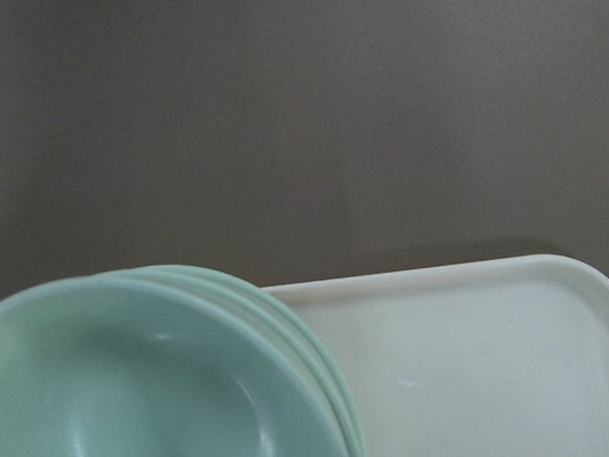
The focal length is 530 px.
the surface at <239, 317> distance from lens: 22cm
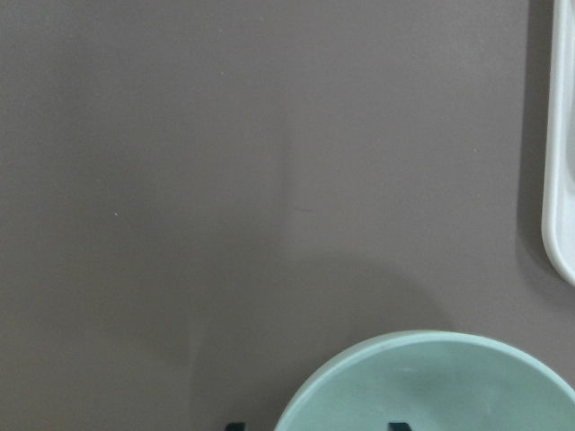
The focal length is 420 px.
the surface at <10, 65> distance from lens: 20cm
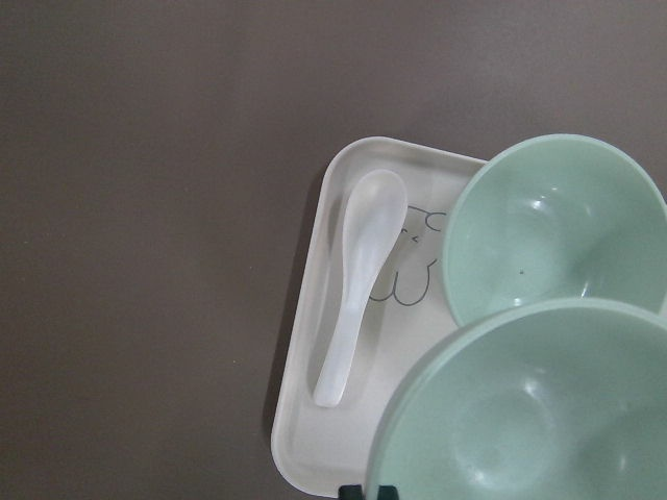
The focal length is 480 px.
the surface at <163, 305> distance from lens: 29cm
